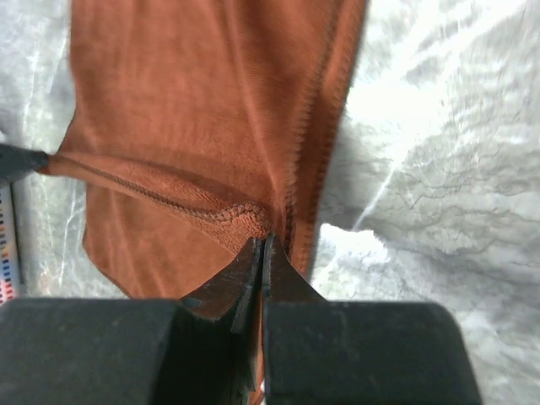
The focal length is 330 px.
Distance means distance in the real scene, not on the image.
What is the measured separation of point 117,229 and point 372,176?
0.247 metres

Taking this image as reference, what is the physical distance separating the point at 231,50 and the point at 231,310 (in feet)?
0.562

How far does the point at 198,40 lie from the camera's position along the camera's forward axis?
0.216 metres

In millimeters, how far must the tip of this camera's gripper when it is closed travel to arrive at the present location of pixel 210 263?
106

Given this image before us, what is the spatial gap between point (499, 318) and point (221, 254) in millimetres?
163

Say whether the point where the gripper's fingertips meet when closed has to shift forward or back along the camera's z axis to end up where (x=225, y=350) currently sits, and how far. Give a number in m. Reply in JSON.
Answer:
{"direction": "back", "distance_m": 0.098}

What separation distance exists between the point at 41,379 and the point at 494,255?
0.530ft

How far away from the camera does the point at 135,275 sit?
301 mm

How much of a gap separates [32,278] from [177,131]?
43.5 centimetres

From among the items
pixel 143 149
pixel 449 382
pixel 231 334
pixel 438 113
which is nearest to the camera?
pixel 449 382

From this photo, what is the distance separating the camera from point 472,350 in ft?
0.502

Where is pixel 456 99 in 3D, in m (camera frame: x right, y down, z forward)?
(0.078, -0.044, 0.142)

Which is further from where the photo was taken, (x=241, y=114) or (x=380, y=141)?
(x=241, y=114)

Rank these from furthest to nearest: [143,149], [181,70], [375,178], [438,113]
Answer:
1. [143,149]
2. [181,70]
3. [375,178]
4. [438,113]

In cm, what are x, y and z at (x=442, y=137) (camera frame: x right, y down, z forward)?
(7.4, -2.8, 14.7)

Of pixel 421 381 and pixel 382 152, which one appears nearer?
pixel 421 381

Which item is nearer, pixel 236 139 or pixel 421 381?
pixel 421 381

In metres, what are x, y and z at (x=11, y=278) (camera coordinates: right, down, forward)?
(-0.410, 0.119, 0.507)

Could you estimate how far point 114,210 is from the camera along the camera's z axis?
1.010ft

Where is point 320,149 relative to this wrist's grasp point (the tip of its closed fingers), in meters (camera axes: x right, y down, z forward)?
(0.028, -0.046, 0.025)

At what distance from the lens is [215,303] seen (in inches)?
2.92

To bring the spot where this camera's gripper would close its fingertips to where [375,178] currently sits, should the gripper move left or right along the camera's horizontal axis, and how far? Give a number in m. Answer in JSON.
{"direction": "right", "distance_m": 0.056}

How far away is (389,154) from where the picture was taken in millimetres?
162

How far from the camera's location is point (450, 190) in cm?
14.9

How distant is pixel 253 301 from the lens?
0.077 meters

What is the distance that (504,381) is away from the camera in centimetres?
14.7

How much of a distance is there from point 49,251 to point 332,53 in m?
0.457
